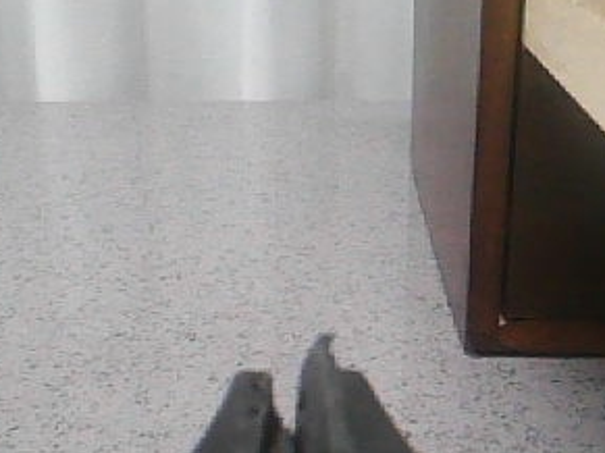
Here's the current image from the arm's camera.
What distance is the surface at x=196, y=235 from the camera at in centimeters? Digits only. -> 49.8
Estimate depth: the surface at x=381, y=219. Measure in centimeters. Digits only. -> 51.8
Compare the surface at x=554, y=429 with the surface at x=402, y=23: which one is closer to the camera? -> surface at x=554, y=429
